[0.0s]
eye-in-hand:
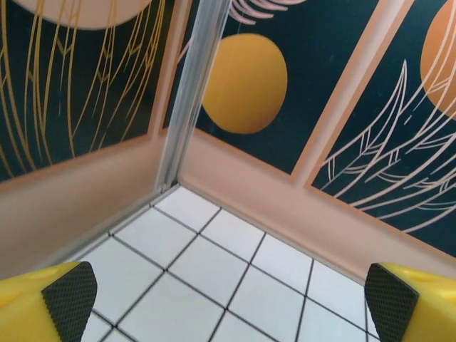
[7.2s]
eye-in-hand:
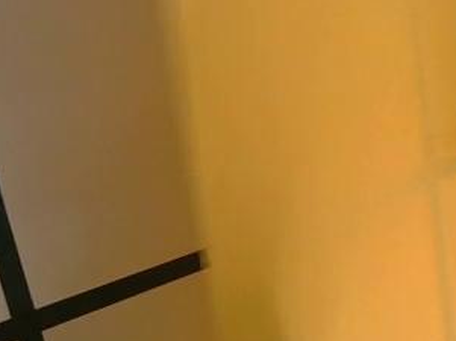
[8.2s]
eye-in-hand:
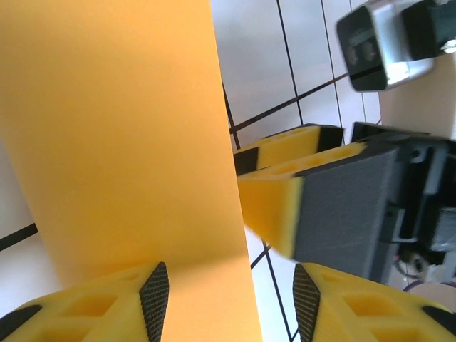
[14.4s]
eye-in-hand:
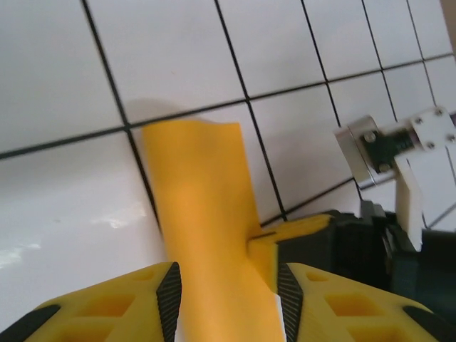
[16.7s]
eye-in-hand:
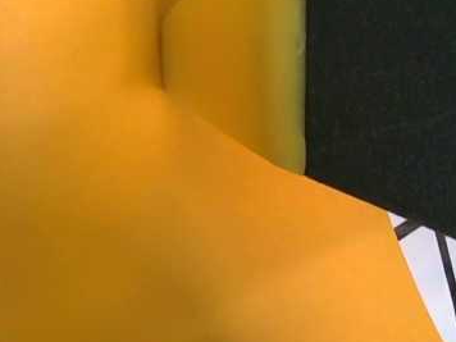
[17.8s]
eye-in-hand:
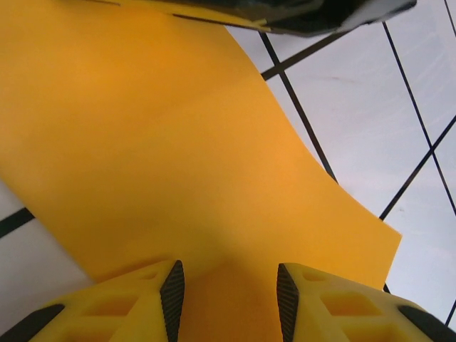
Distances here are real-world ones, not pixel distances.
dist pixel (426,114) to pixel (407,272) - 10.8 centimeters.
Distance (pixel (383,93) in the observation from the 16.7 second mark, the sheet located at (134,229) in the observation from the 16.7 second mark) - 5.3 centimeters.
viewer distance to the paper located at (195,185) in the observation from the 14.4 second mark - 19.4 centimeters.
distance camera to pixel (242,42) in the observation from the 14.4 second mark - 23.5 centimeters.
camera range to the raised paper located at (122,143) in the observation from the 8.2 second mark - 8.3 centimeters.
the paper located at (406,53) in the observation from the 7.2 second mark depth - 14.3 centimeters.
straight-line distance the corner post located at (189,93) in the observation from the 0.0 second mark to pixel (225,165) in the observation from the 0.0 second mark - 16.0 centimeters.
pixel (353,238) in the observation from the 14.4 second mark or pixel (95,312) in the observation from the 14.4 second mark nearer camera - Pixel (95,312) in the observation from the 14.4 second mark.
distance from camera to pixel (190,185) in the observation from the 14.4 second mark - 19.2 centimeters.
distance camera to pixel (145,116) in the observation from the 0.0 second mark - 46.8 centimeters.
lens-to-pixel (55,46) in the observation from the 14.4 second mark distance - 16.8 centimeters.
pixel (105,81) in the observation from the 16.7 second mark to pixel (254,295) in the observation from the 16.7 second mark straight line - 5.3 centimeters.
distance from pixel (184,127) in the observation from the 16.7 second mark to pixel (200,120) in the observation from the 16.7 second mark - 0.4 centimeters.
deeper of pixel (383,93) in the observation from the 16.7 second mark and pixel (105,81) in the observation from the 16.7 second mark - Pixel (105,81) in the observation from the 16.7 second mark.
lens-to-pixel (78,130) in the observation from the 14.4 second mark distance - 17.0 centimeters.
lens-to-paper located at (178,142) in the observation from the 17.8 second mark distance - 9.9 centimeters.
